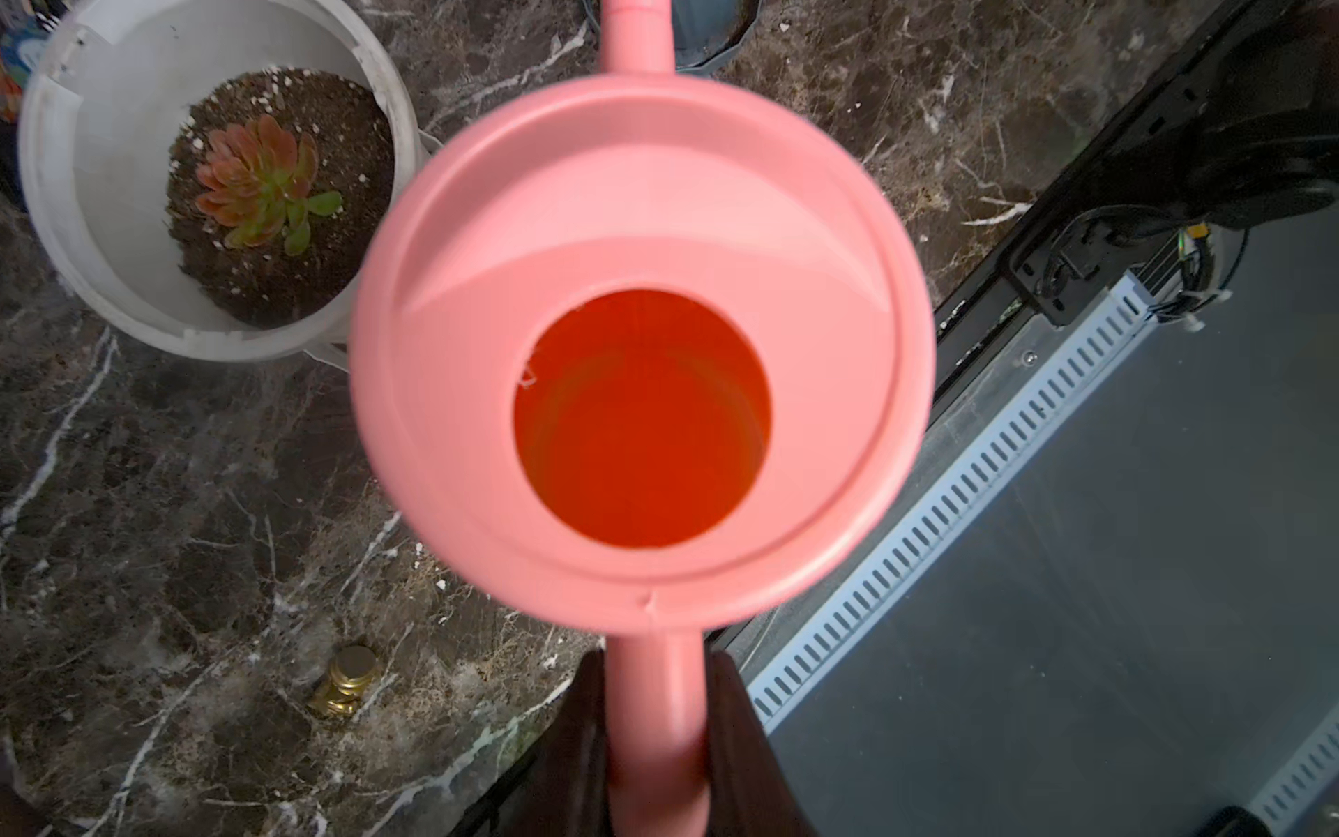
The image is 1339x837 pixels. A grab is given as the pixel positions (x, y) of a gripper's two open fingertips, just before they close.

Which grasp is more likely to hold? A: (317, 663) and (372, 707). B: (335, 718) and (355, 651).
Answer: A

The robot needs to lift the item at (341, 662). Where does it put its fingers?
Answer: [[308, 646], [395, 707]]

